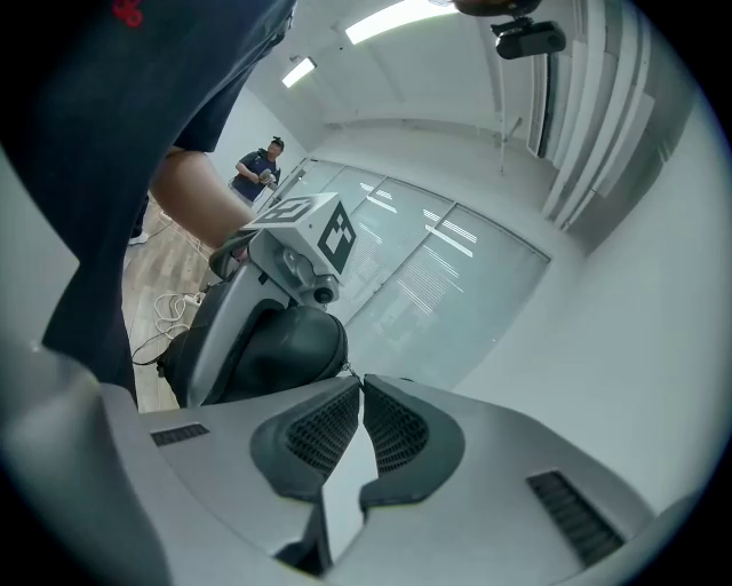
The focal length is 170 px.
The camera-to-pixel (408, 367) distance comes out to one hundred forty centimetres.
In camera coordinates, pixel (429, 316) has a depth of one hundred forty-seven centimetres.
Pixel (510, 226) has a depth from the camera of one hundred thirty-one centimetres.
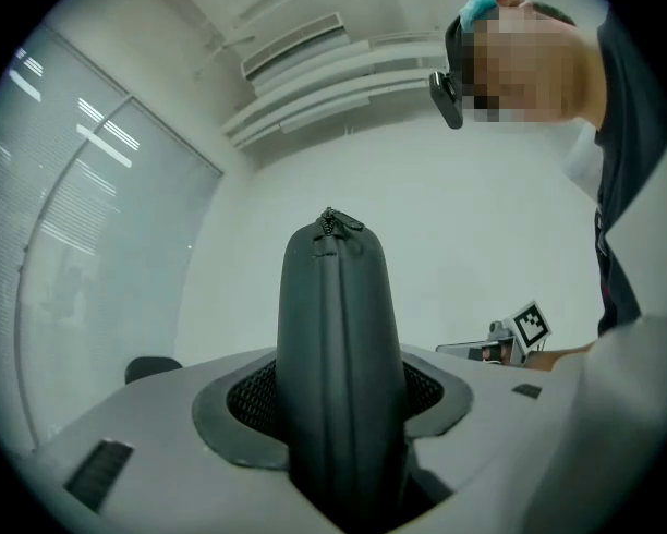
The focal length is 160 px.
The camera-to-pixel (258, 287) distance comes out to one hundred two centimetres.
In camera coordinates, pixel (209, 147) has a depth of one hundred eleven centimetres.
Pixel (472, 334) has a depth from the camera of fifty-one centimetres.
